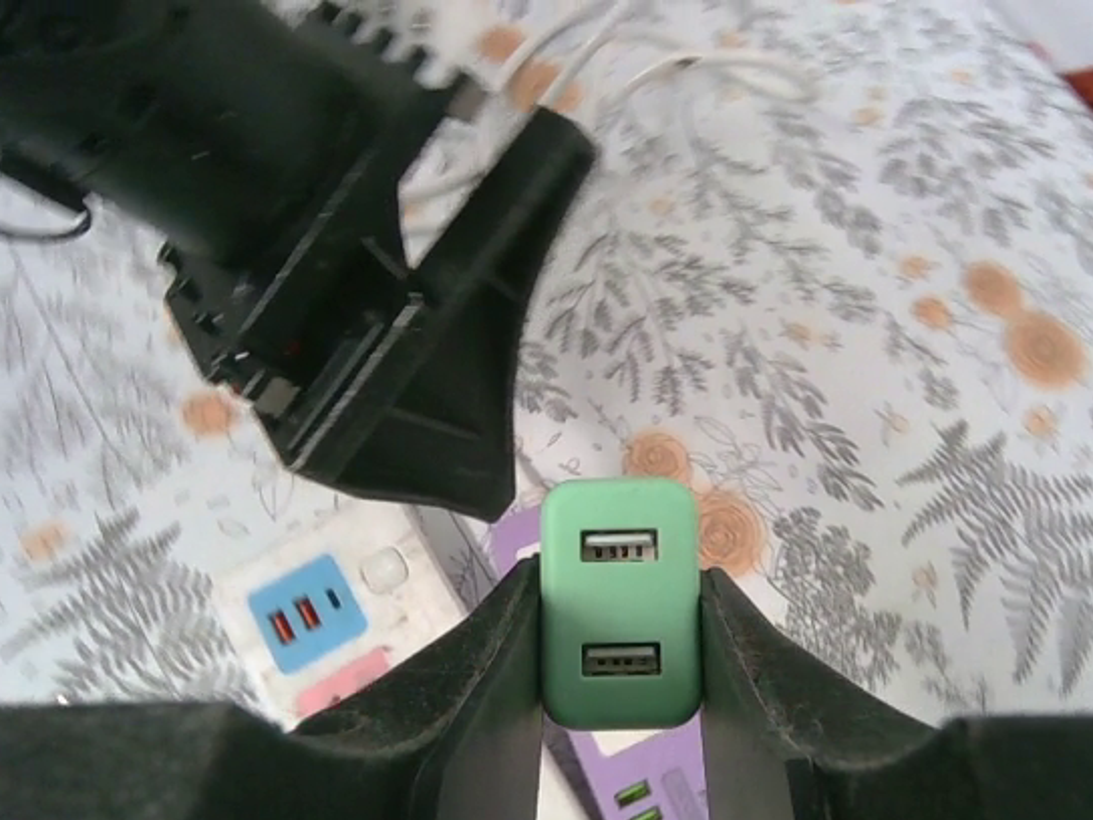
Prompt: Work out how far the green plug near (x=616, y=655) is from the camera's viewpoint. (Unit: meters)
Response: 0.124

Prompt: Across, is the green plug near (x=616, y=655) bigger than 0.045 metres? (Y/N)
Response: N

Prompt: The green plug near (x=616, y=655) — how long is it? (Unit: meters)
Response: 0.040

